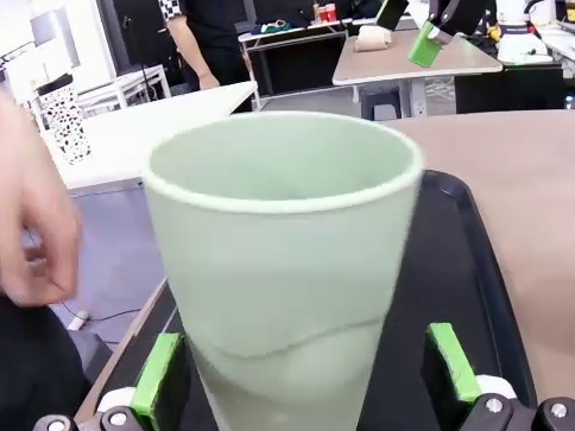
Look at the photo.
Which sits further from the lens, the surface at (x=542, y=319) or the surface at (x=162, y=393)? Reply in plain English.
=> The surface at (x=542, y=319) is further away.
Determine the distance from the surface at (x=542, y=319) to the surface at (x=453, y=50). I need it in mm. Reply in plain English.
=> 1651 millimeters or so.
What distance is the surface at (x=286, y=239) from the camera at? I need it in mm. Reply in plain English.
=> About 93 millimeters from the camera.
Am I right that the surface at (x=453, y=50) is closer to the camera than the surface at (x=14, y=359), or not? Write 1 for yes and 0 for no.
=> 0
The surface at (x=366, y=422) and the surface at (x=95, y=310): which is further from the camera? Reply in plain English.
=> My answer is the surface at (x=95, y=310).
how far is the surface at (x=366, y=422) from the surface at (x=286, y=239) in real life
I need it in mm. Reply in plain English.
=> About 167 millimeters, straight-line.
